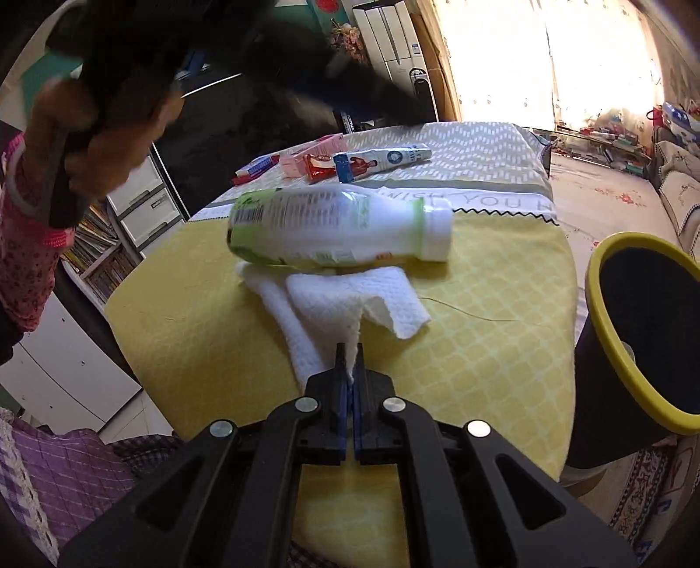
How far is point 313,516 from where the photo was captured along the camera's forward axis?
76 mm

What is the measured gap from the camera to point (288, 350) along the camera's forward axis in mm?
149

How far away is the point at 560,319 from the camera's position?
10.7cm

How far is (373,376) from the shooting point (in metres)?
0.095

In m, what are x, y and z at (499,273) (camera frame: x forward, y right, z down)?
(0.144, 0.092, -0.008)

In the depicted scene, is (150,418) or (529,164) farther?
(150,418)

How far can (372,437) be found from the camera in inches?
2.65

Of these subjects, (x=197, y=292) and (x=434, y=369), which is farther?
(x=197, y=292)

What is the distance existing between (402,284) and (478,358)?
0.055 m

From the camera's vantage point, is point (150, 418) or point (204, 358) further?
point (150, 418)

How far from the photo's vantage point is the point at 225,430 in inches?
2.46

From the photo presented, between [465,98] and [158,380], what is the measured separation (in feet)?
10.078

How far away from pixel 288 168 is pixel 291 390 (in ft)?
1.299

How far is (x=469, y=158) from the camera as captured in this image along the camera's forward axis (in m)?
0.294

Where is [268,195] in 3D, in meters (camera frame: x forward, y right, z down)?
(0.169, -0.053, -0.061)

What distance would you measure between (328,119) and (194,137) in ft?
3.542

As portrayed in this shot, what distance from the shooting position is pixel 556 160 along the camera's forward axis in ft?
4.668

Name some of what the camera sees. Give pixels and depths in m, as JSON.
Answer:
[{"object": "white paper towel", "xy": [350, 301], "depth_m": 0.124}, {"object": "pink carton", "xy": [306, 153], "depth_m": 0.411}, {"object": "green label", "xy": [337, 227], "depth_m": 0.152}, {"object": "toothpaste tube", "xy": [380, 161], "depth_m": 0.313}]
